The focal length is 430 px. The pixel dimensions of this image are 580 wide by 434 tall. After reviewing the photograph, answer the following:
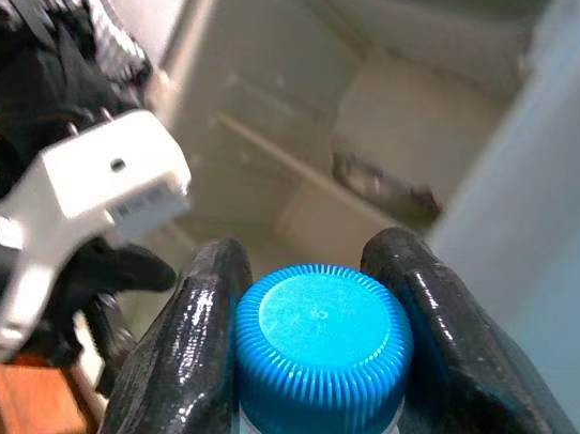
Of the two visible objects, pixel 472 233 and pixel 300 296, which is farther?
pixel 472 233

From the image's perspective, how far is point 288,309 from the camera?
0.237 feet

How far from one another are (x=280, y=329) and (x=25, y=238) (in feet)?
0.477

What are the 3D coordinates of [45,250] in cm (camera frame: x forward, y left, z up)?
(16.3, 9.5, -1.3)

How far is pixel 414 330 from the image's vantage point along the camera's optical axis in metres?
0.070

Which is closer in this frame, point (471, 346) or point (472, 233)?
point (471, 346)

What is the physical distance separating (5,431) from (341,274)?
67.3 centimetres

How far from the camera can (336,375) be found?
2.45 inches

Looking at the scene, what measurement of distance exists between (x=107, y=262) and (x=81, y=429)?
0.527 metres

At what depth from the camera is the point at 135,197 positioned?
0.543 ft

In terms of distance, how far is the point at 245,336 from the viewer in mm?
68

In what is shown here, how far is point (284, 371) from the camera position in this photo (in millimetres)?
63

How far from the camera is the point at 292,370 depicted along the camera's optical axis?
63 mm

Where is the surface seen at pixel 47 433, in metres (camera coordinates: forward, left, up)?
(0.556, 0.323, -0.289)

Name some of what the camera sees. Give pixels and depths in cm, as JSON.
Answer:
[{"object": "bottle", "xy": [322, 385], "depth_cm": 6.2}]

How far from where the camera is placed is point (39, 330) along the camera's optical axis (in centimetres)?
17.9

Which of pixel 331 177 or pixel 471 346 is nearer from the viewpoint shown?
pixel 471 346

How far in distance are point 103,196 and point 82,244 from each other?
28 millimetres
